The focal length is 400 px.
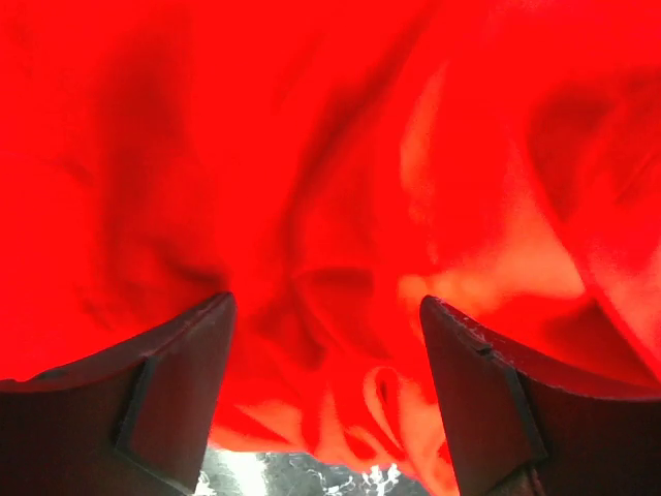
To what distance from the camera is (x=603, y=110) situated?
136mm

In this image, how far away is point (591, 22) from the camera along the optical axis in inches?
4.89

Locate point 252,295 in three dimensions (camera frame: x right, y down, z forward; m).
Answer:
(-0.029, 0.016, 0.145)

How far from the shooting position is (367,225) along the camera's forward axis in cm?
13.8

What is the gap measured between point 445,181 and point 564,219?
1.85 inches

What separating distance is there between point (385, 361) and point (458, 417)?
48mm

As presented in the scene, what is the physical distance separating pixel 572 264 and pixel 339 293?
0.287 feet

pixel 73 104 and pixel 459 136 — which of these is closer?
pixel 73 104

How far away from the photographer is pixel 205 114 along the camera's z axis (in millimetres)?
118

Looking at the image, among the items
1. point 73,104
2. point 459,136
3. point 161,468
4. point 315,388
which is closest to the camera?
point 161,468

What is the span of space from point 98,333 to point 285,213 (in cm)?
7.6

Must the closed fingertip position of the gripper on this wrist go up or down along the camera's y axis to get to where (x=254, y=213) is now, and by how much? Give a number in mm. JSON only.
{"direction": "up", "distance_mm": 32}

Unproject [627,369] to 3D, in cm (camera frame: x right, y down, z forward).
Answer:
(12.5, 5.0, 16.8)

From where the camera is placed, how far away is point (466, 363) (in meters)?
0.102

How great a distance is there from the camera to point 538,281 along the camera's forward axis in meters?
0.150

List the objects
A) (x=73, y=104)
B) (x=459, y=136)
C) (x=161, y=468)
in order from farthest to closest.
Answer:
(x=459, y=136)
(x=73, y=104)
(x=161, y=468)

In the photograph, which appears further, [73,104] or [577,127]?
[577,127]

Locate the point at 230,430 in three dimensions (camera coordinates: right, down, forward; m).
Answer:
(-0.040, 0.070, 0.158)

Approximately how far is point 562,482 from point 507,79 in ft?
0.376

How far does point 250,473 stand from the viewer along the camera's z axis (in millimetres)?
203

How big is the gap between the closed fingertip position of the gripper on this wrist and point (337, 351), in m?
0.020

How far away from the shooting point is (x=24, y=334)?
13.0 centimetres

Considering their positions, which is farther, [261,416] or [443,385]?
[261,416]

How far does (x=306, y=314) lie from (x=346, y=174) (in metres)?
0.054

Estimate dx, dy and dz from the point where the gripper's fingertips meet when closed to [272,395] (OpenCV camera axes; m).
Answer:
(-0.021, 0.036, 0.005)

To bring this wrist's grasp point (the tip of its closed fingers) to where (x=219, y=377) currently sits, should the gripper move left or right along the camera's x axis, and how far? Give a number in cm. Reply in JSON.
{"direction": "left", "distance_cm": 3.5}

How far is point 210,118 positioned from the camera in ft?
0.390
